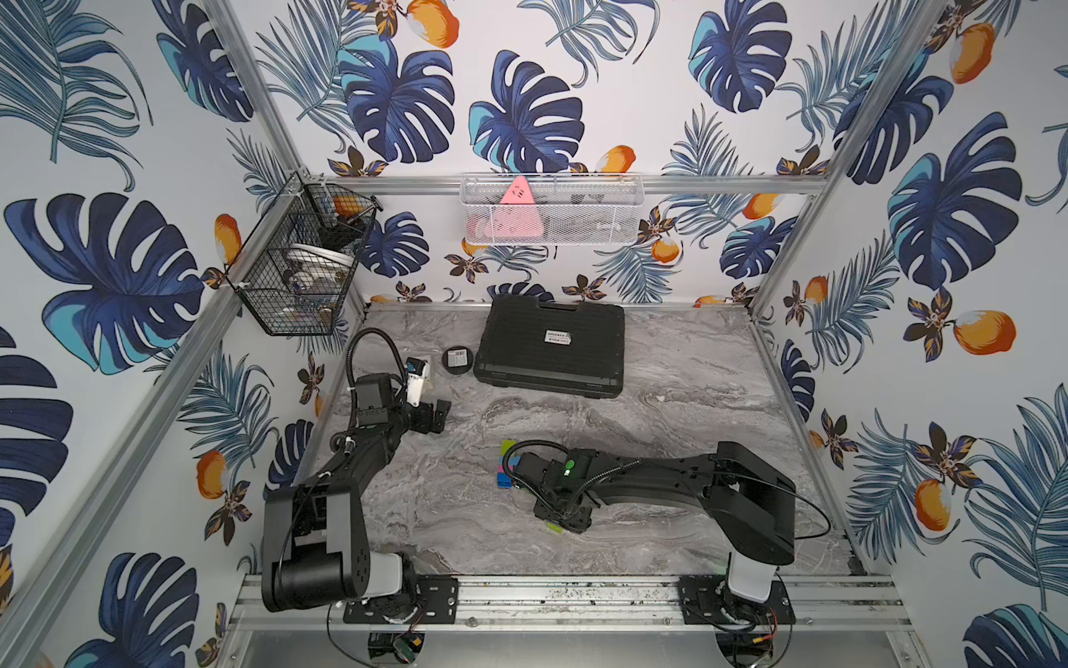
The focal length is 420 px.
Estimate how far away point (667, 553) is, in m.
0.818
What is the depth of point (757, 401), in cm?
103.9
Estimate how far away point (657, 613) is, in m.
0.752
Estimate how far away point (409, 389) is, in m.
0.820
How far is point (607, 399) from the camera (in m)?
1.026
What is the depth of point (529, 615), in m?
0.752
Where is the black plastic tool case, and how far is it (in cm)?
(526, 342), 106.4 cm
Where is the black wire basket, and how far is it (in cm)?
(298, 278), 84.4 cm
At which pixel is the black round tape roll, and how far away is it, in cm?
(457, 360), 108.9 cm
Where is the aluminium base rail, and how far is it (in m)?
(486, 604), 0.769 m
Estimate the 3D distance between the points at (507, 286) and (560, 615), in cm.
83.9
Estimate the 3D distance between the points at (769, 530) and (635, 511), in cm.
43.5
